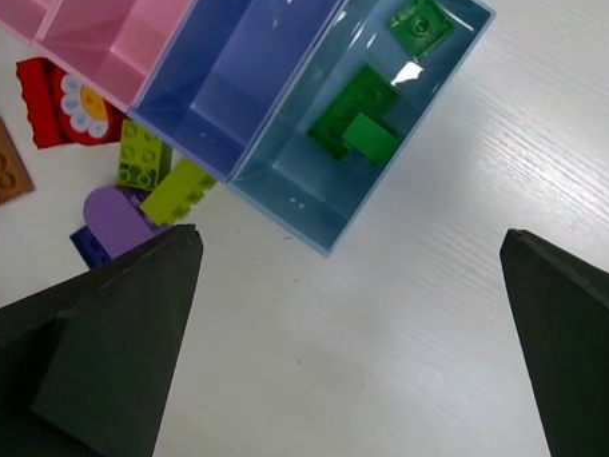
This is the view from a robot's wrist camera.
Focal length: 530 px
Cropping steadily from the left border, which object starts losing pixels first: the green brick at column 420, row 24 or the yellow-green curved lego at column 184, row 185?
the yellow-green curved lego
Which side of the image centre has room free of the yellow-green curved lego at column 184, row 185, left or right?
right
